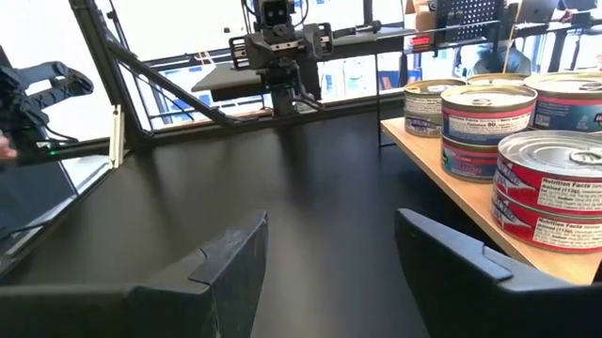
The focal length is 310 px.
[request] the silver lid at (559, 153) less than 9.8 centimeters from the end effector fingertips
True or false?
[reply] false
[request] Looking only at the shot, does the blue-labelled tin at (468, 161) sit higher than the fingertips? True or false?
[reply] True.
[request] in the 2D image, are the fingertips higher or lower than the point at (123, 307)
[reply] In the 2D image, the fingertips appear higher than the point at (123, 307).
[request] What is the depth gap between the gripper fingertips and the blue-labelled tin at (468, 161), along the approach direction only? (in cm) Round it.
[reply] 20 centimeters more.
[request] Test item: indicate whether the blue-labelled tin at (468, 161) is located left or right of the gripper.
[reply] It's right for the blue-labelled tin at (468, 161).
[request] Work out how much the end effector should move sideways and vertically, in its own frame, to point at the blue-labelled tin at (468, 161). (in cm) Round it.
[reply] You'd move 16 centimeters right and 5 centimeters down.
